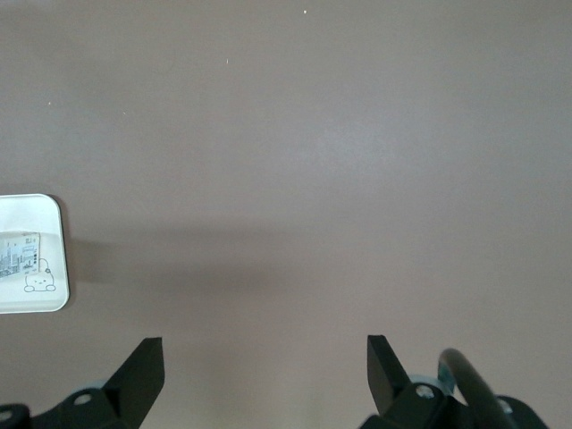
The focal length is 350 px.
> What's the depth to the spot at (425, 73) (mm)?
593mm
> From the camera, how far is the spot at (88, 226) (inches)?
25.0in
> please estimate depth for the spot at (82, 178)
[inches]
24.6in
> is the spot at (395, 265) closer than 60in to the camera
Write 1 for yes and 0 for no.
1
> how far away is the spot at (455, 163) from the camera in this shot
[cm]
60.8cm
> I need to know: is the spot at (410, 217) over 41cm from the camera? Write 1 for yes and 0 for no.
1
